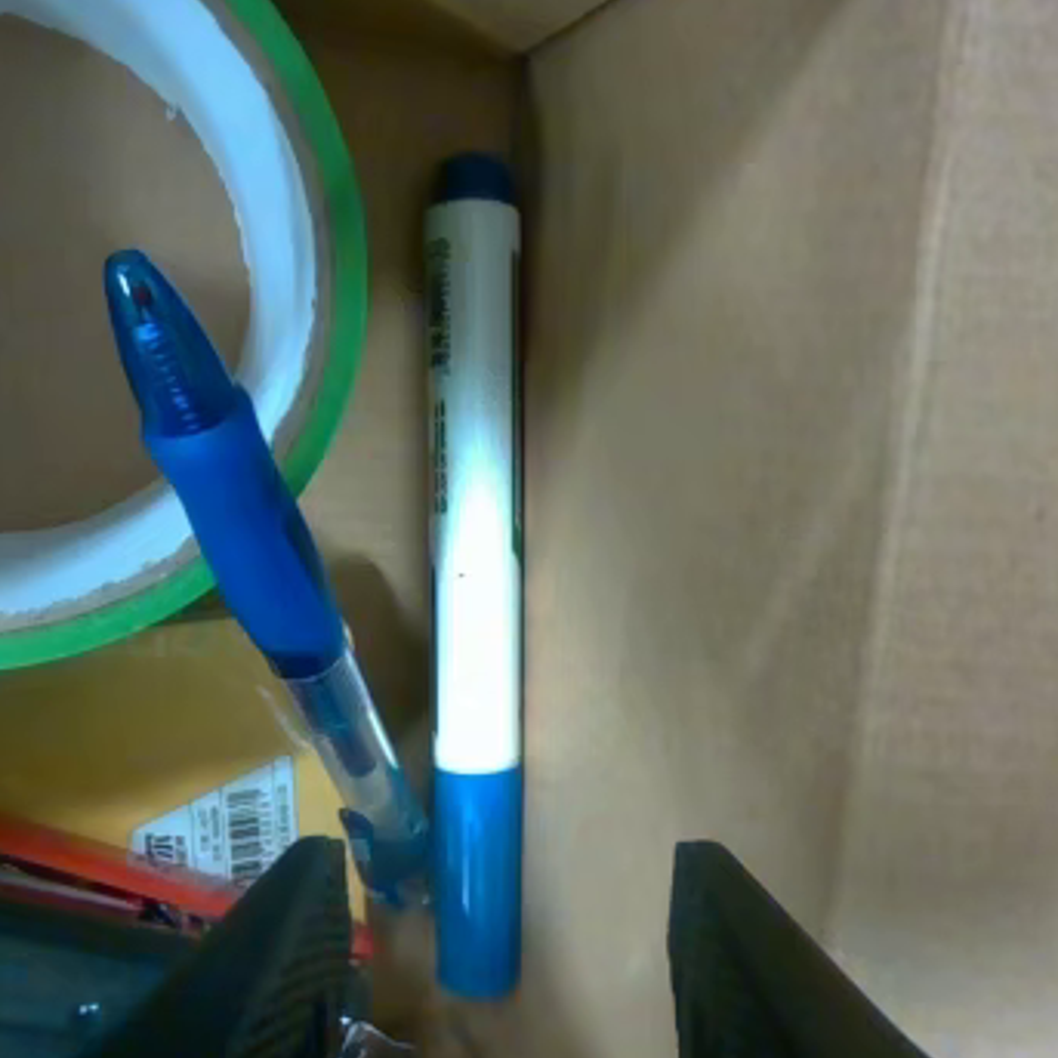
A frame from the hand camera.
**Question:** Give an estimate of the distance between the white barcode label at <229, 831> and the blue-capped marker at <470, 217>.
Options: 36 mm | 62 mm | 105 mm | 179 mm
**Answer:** 105 mm

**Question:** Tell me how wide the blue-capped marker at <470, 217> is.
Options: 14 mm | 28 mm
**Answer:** 14 mm

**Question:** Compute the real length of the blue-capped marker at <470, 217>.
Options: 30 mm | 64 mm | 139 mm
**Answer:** 139 mm

